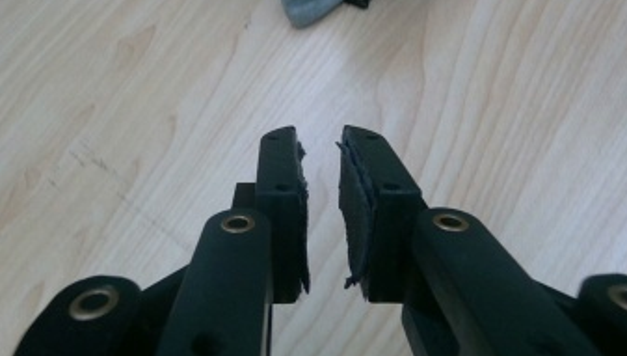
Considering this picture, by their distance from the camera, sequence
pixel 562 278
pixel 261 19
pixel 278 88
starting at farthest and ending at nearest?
pixel 261 19 → pixel 278 88 → pixel 562 278

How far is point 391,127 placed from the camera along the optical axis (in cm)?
20.6

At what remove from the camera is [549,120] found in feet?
0.635

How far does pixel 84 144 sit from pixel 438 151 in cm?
20.6

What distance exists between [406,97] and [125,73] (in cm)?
17.8

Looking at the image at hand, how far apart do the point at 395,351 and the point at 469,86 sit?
0.131 metres

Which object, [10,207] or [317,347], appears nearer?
[317,347]

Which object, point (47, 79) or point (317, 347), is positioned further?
point (47, 79)

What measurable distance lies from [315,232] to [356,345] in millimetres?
52

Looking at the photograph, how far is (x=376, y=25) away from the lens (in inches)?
9.09

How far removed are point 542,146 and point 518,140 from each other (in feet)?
0.034

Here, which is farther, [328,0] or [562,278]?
[328,0]

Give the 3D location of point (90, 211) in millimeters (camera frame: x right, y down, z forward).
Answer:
(-127, 19, 221)

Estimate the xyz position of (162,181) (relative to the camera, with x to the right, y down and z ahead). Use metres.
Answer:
(-0.084, 0.002, 0.219)

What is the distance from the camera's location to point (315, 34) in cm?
23.7

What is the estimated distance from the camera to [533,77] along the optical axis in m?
0.203

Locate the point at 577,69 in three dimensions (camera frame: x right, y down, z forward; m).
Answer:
(0.127, -0.052, 0.200)

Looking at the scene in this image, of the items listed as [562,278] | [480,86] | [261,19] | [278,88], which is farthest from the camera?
[261,19]

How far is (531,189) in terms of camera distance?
18.4 cm

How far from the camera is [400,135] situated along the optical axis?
8.02 inches

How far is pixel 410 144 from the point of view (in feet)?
0.659

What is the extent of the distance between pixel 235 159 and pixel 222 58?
0.070 m

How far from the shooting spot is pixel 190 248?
202mm
